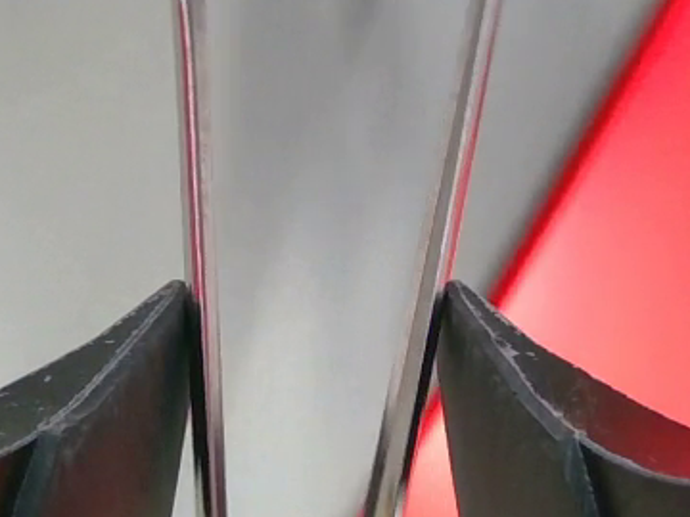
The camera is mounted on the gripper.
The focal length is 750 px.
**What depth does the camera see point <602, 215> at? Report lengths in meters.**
0.219 meters

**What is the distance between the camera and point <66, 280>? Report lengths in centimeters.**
21.4 centimeters

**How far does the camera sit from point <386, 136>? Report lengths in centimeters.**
20.7 centimeters

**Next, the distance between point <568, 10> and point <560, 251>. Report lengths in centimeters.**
6.9 centimeters

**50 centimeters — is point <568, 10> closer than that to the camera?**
yes

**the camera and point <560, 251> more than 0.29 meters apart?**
no

